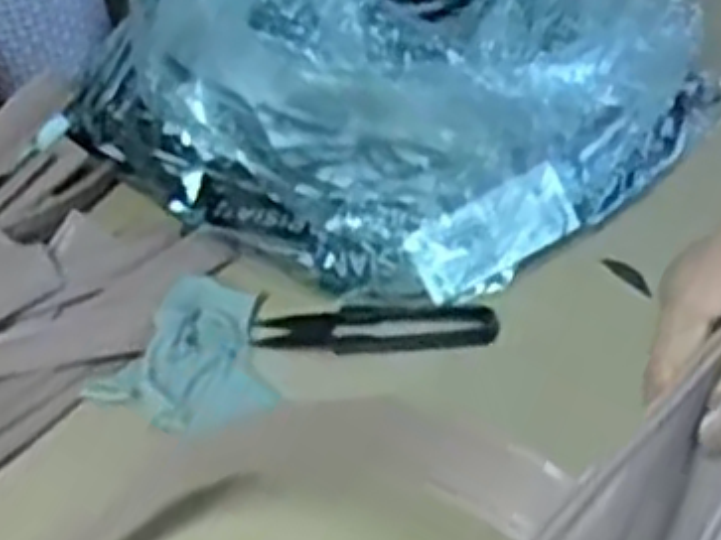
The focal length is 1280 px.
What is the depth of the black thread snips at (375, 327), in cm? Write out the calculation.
Edges: (252, 329), (499, 329)
Actual size ≈ 10.1 cm
Size in pixels = 499 - 252 = 247 px
Distance = focal length × actual size / size in pixels = 1280 × 10.1 / 247 = 52.3 cm
